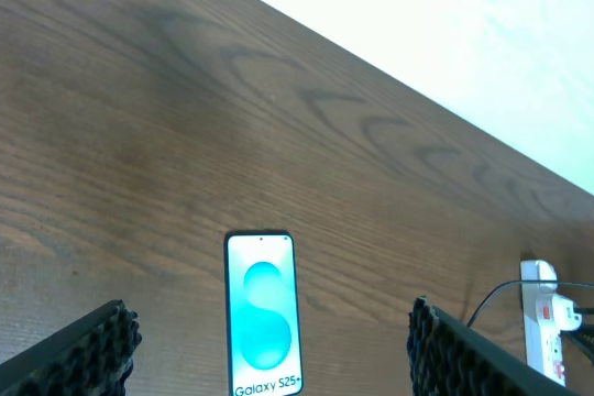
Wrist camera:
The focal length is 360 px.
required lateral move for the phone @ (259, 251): Left
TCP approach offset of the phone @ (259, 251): 228 millimeters
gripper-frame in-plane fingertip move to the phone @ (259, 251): Left by 17 millimeters, down by 133 millimeters
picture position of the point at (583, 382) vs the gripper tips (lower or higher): Lower
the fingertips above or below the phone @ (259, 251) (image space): Below
